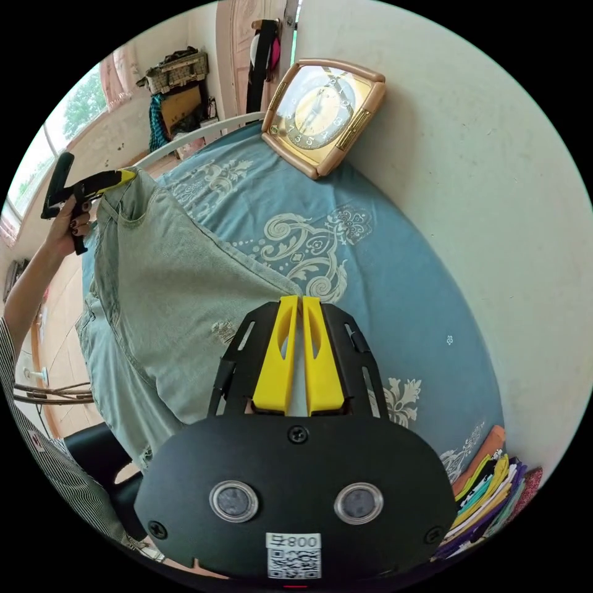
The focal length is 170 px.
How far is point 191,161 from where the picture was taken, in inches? 16.7in
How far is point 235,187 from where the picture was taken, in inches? 15.6in
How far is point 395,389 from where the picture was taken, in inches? 11.4in
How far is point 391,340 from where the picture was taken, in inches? 12.3in
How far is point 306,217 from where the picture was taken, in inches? 14.9in
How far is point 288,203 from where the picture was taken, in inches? 15.3in
